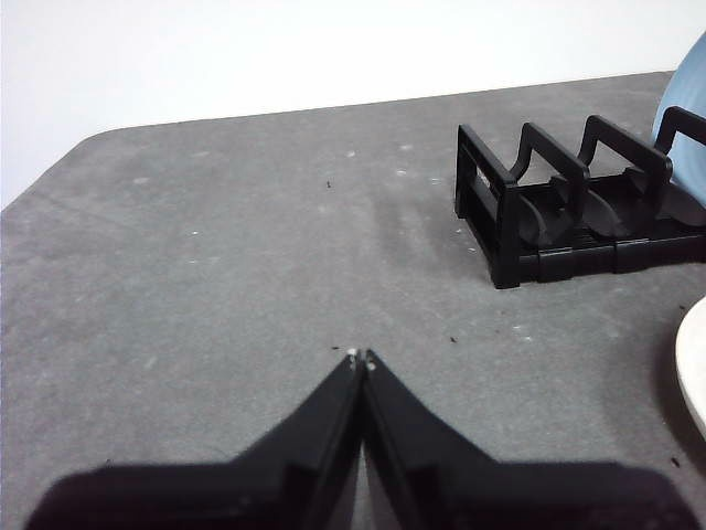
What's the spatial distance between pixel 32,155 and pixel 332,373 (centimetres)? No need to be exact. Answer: Around 81 cm, point to point.
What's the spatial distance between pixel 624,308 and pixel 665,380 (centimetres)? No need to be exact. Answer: Around 6 cm, point to point.
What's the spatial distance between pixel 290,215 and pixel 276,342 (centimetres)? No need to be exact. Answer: Around 17 cm, point to point.
